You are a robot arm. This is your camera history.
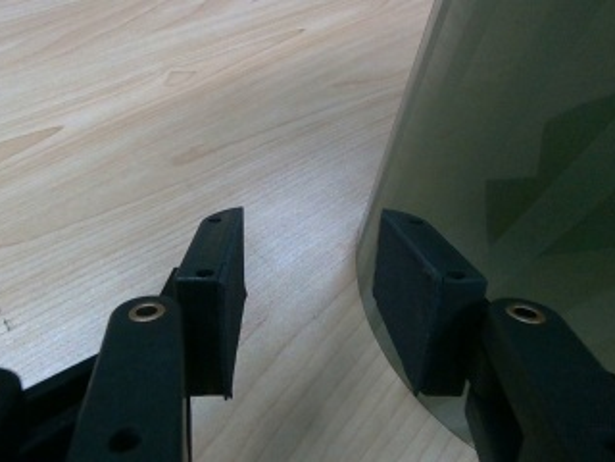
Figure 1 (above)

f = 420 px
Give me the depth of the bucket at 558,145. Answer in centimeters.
about 9.6 centimeters
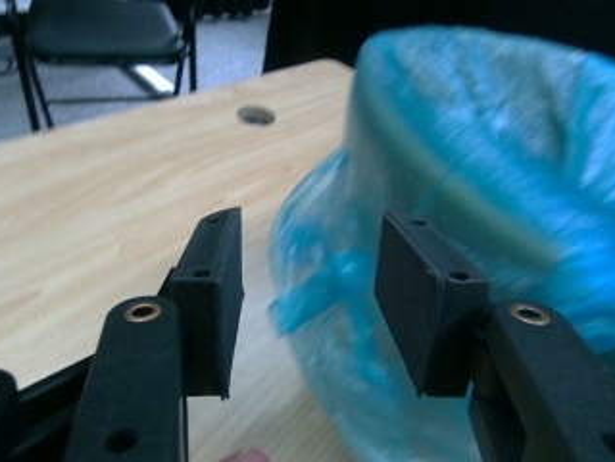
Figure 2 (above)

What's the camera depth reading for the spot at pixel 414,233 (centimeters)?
about 9.4 centimeters
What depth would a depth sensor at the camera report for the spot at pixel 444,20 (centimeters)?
about 126.9 centimeters
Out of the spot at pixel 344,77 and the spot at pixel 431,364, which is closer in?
the spot at pixel 431,364
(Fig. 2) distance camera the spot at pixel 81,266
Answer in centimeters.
about 30.8 centimeters
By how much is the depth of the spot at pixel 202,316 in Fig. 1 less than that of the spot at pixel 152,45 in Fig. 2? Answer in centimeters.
93.9 centimeters
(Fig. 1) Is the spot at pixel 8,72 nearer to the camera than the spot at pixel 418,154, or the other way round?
the spot at pixel 418,154
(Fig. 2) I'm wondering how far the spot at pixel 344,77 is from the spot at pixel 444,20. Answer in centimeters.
about 79.2 centimeters
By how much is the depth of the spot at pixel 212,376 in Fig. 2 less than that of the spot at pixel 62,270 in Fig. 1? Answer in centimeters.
8.8 centimeters
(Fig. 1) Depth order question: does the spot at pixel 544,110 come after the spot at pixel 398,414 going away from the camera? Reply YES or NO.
NO
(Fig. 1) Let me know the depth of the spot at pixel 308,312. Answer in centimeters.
about 17.6 centimeters
